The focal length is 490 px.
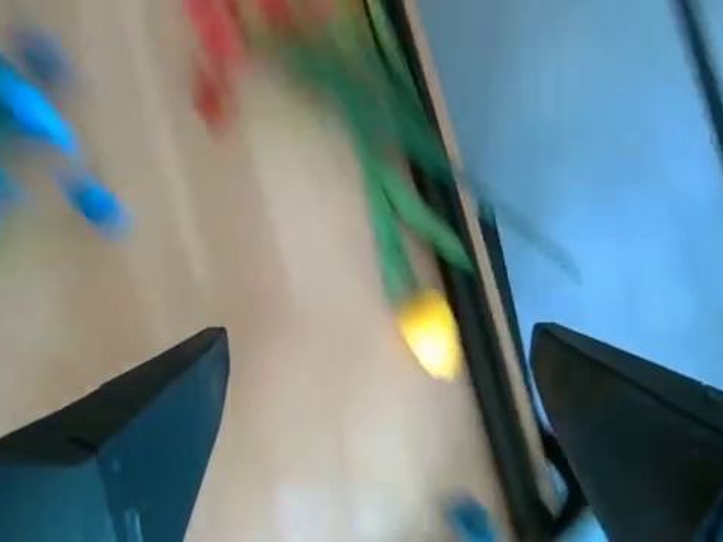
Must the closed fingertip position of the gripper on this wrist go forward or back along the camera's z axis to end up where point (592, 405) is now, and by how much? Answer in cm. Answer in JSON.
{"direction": "back", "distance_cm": 2.6}

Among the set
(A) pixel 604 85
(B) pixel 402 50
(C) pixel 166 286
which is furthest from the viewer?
(A) pixel 604 85

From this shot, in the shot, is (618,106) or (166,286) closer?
(166,286)

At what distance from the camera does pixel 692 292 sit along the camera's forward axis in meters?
1.410

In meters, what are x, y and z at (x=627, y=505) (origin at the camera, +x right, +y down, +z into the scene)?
(0.039, 0.035, 0.075)

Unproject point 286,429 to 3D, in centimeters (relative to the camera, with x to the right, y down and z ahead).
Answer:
(-4.8, 10.1, 31.1)

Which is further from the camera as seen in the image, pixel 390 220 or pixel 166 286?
pixel 390 220

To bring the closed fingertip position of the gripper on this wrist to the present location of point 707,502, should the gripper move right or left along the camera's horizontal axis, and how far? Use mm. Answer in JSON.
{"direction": "right", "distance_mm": 39}

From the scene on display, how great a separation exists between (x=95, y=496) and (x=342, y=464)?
0.283 m

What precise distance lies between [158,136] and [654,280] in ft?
4.663

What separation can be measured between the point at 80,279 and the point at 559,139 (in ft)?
4.241

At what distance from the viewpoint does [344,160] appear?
32.4 centimetres

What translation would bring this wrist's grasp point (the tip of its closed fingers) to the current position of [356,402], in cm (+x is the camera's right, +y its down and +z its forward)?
(-0.6, 6.8, 21.2)

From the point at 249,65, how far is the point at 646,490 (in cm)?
31.3

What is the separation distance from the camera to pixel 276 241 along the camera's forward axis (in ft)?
1.026

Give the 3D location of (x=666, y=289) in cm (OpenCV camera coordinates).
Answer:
(82.3, 5.1, 138.9)

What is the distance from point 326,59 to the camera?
32.3 centimetres

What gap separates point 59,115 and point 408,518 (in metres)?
0.341

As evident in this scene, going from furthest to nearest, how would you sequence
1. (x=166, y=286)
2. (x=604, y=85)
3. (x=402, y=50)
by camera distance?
(x=604, y=85) → (x=402, y=50) → (x=166, y=286)

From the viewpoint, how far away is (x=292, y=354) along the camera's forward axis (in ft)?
1.027

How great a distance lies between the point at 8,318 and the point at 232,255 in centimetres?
13.7

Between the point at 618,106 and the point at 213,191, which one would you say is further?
the point at 618,106

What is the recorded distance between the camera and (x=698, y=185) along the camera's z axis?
4.683ft

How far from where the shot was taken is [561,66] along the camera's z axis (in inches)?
52.41

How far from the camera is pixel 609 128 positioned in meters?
1.362

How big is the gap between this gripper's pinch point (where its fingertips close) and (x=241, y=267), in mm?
214

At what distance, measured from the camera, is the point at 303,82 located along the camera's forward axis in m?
0.320
